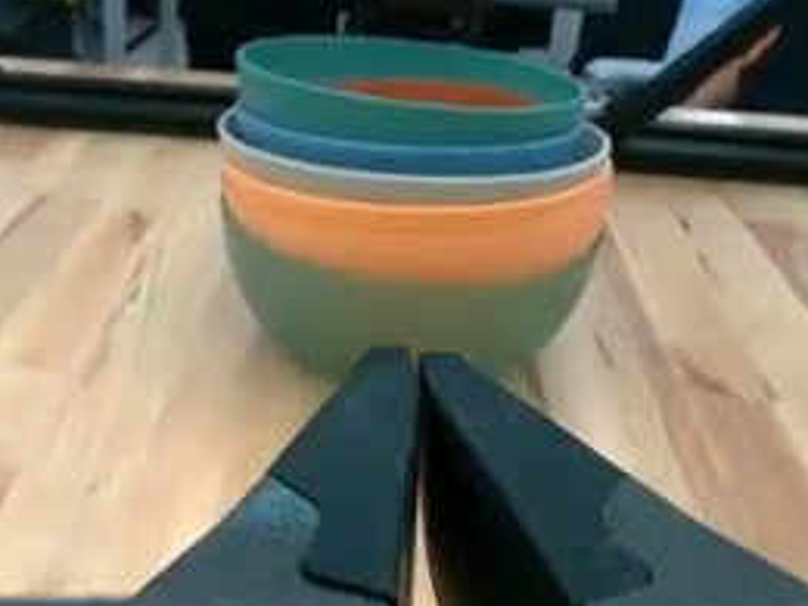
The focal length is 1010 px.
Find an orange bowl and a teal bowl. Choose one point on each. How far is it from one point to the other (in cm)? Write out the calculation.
Orange bowl: at (433, 243), depth ≈ 37.6 cm
Teal bowl: at (330, 315), depth ≈ 40.0 cm
Offset in the image plane ≈ 4.8 cm
Depth offset = 40.0 - 37.6 = 2.4 cm
Total distance = √(offset in the image plane² + depth offset²) = √(4.8² + 2.4²) = 5.4 cm
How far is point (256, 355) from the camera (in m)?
0.461
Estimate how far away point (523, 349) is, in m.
0.422
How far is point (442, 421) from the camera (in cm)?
8.8
